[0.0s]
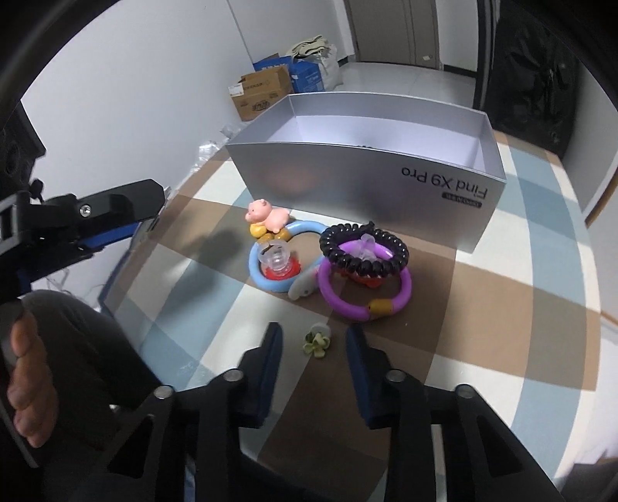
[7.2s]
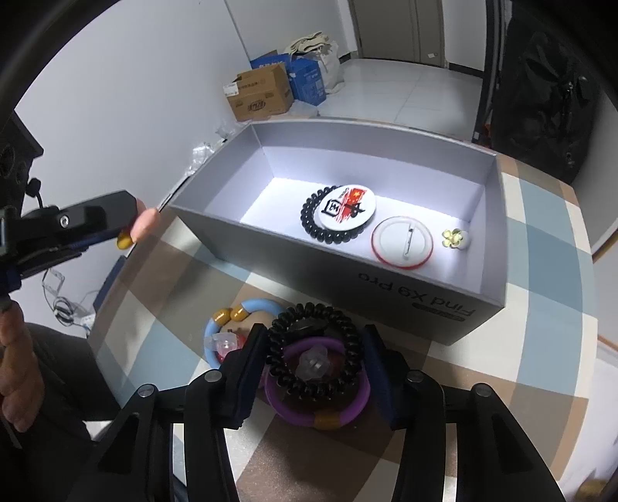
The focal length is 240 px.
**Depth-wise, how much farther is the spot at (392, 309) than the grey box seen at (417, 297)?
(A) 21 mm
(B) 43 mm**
(A) 21 mm

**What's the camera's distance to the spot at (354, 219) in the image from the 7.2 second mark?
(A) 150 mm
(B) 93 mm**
(A) 150 mm

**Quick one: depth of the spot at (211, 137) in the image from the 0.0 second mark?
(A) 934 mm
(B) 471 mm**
(A) 934 mm

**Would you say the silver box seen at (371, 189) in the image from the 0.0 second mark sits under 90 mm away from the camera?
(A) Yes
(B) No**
(B) No

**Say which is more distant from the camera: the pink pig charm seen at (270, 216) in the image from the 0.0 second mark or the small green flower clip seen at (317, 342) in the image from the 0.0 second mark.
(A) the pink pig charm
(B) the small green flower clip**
(A) the pink pig charm

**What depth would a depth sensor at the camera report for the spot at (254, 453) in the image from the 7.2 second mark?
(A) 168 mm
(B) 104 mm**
(B) 104 mm

